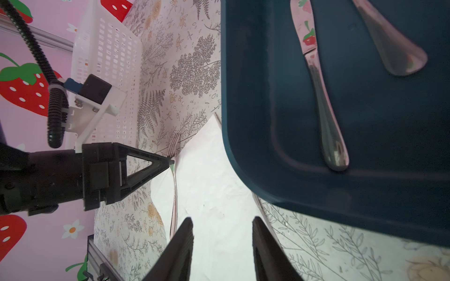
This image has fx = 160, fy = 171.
Operator: Does sliding the white perforated basket at x=106, y=55 across to the knife at x=335, y=152 bring it closer to the camera or take it farther from the camera?
Robot: Closer
Operator: In the photo, does the white perforated basket at x=106, y=55 lie right or left of the knife at x=335, y=152?
Robot: Left
Operator: Imagine the robot picked up the dark blue tray at x=386, y=192 and placed it at the white perforated basket at x=106, y=55. Would it have moved the object closer to the camera or farther from the camera?
Robot: Farther
